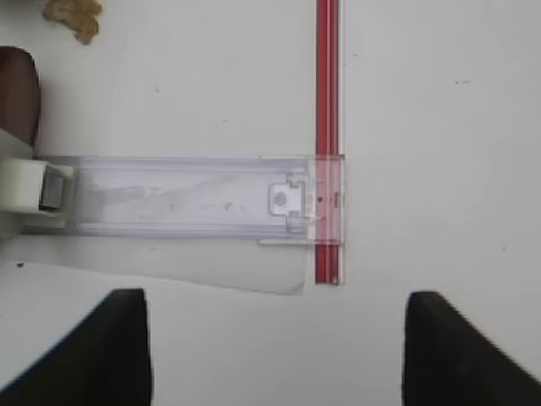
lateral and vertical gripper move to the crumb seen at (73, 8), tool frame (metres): left: 0.090 / up: 0.024
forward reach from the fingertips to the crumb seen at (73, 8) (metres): 0.208
